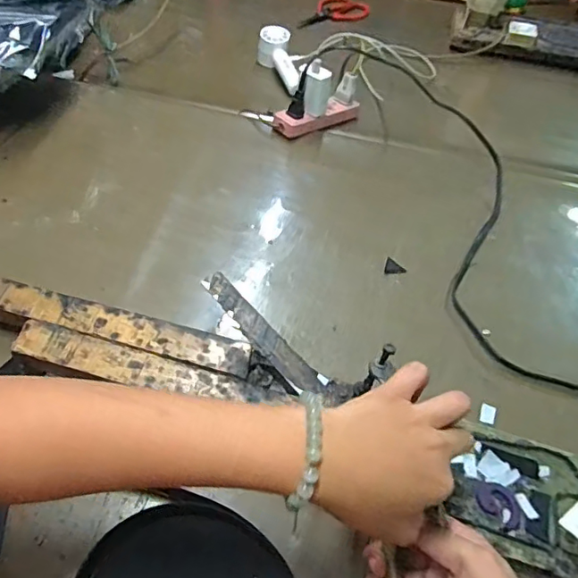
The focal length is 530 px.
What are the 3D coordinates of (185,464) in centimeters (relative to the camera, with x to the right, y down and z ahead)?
(-5.8, 9.5, 28.0)

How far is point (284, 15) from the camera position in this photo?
1.240m

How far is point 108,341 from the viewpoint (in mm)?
465

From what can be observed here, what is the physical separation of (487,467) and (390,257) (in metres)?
0.259

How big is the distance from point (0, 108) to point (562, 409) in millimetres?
814

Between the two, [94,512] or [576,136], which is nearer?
[94,512]

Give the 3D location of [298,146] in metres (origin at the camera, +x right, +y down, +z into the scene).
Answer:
(0.006, -0.208, 0.789)

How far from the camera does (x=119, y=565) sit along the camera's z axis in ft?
1.195

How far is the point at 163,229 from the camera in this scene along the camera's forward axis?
624mm

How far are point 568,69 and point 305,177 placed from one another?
635 millimetres

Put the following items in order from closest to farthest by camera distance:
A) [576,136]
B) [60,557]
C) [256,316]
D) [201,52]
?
[60,557]
[256,316]
[576,136]
[201,52]

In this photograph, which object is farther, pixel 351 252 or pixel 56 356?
pixel 351 252

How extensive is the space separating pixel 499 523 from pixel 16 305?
1.496 ft

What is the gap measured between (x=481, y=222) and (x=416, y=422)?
44.8 cm

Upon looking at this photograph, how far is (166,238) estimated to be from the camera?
0.614m

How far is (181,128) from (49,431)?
2.161 ft

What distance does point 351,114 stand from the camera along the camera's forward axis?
83.5 cm

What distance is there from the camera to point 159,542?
14.79 inches

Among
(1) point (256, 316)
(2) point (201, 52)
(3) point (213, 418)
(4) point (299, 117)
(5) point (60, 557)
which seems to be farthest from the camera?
(2) point (201, 52)

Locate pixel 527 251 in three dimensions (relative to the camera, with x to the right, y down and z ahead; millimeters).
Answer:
(286, -46, 730)

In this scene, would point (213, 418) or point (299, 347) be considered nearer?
point (213, 418)

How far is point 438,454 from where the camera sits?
1.073ft

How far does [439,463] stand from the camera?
32.6 cm
